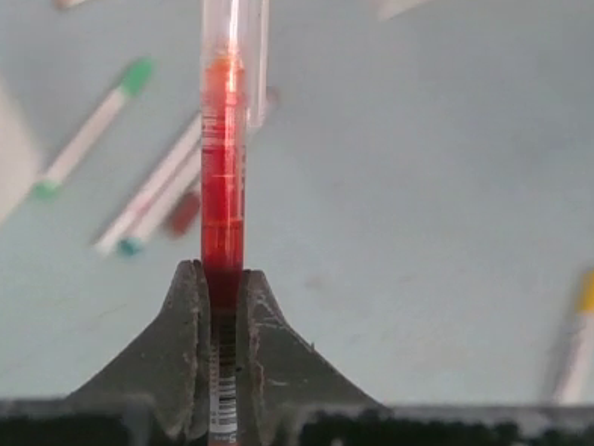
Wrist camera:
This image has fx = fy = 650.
Question: So how far is the point at (422, 156) from the point at (371, 250)?
1: 7.9 cm
2: 5.1 cm
Answer: 1: 7.9 cm

Question: Distance of the point at (470, 399) from the lens?
1: 172.4 cm
2: 80.7 cm
3: 37.7 cm
Answer: 3: 37.7 cm

Question: Roughly how far is the point at (476, 265) from the point at (186, 177) in the actual scene?
1: 19.1 cm
2: 38.8 cm
Answer: 1: 19.1 cm

Question: Tell me how far into the scene the point at (371, 250) sits, measured from the camera.
1: 62.1 cm
2: 41.4 cm
Answer: 2: 41.4 cm

Question: Measure how far the point at (334, 136) and the point at (177, 62) are from each other.
1: 7.3 cm
2: 12.9 cm
3: 22.9 cm
Answer: 2: 12.9 cm

Question: distance camera the point at (334, 136)
1: 44.7 cm
2: 73.9 cm
Answer: 1: 44.7 cm

Question: The point at (186, 177) closer than 60 cm to the lens?
1: No
2: Yes
Answer: 2: Yes

